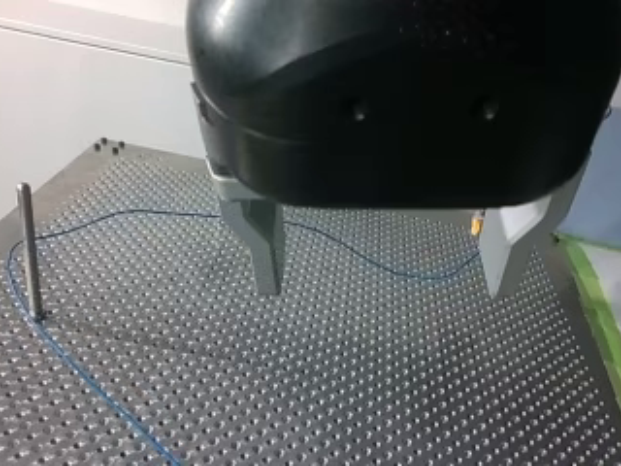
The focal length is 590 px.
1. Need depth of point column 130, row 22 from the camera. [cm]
152.1 cm
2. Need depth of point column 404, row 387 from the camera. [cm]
63.2 cm
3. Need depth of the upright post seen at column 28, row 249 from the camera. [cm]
59.7 cm
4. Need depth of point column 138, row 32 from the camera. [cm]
150.2 cm
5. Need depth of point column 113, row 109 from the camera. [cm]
153.4 cm
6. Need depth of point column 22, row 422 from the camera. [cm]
52.4 cm
